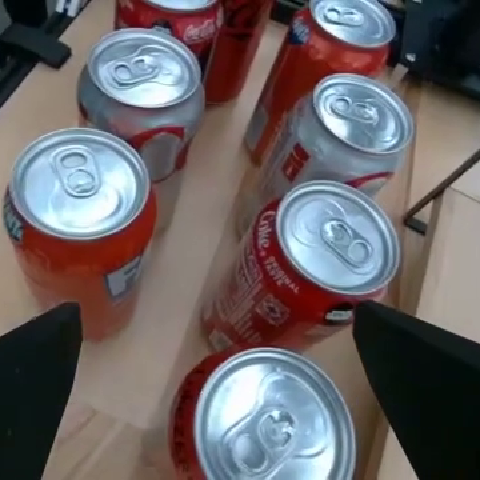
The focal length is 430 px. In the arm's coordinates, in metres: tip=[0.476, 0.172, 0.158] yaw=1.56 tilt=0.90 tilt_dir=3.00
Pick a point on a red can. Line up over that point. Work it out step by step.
Red can: pixel (272, 414)
Where the gripper would land: (183, 373)
Offset right in the picture ≈ 0.027 m
Offset up in the picture ≈ -0.016 m
Picture right, in the arm's axes = (cos(yaw), sin(yaw)) = (cos(1.56), sin(1.56)) = (0.011, 1.000)
Picture up, in the arm's axes = (-sin(yaw), cos(yaw)) = (-1.000, 0.011)
Move = offset right × picture right + offset up × picture up = 0.027 × (0.011, 1.000) + (-0.016) × (-1.000, 0.011) = (0.016, 0.027) m
Goal = tip + move = (0.476, 0.172) + (0.016, 0.027) = (0.492, 0.199) m
Length of the move = √(0.016² + 0.027²) = 0.031 m
Already lined up (within 0.02 m)? 0.031 ≥ 0.02, so no
